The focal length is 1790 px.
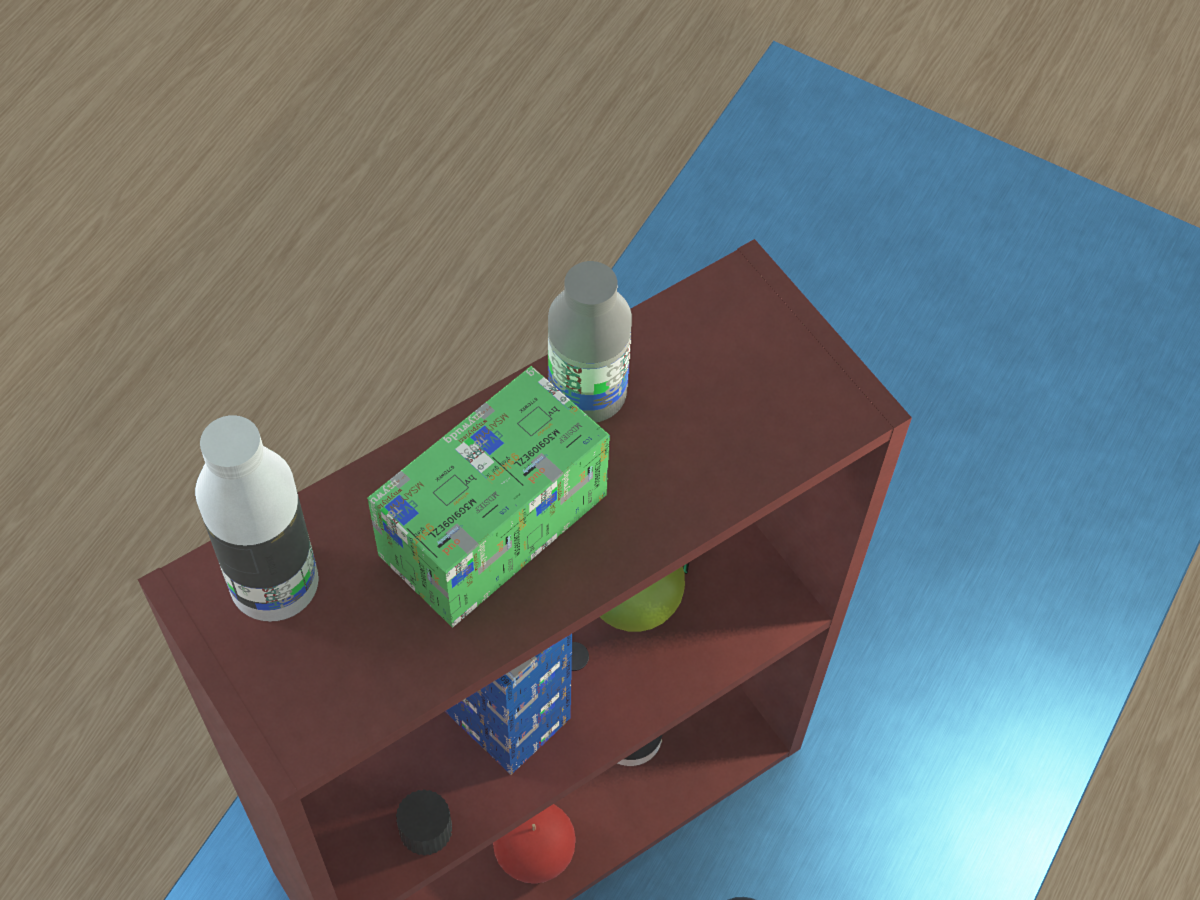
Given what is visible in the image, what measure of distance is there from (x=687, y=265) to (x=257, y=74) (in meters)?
1.255

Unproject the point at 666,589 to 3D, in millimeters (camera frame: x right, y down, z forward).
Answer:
(48, 101, 1295)

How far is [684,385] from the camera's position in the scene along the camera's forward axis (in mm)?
1116

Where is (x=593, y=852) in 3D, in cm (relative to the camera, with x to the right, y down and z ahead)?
(-0.6, 34.7, 154.5)

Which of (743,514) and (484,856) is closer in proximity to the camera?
(743,514)

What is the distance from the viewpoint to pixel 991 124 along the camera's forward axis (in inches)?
112.32

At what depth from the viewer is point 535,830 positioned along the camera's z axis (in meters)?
1.487

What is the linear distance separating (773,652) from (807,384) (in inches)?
11.37

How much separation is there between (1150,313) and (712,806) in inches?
27.96

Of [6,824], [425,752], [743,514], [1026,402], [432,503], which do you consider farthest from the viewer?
[6,824]

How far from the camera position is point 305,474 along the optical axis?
2510mm

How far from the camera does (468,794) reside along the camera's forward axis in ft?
4.182

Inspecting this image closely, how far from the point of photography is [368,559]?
3.449 ft

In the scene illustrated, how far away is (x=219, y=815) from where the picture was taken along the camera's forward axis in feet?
7.425

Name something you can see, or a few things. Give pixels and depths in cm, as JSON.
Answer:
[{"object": "cap", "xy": [424, 822], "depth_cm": 123.2}, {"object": "box", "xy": [490, 495], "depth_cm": 99.1}]

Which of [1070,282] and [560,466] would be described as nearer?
[560,466]

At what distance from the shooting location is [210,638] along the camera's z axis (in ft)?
3.360

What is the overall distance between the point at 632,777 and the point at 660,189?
54.41 inches
